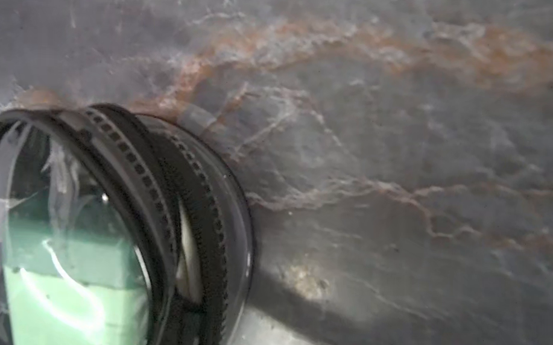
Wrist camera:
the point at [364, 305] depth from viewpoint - 0.107 m
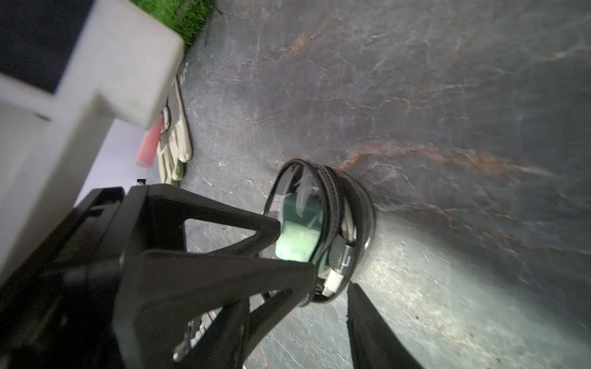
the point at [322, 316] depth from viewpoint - 0.179 m
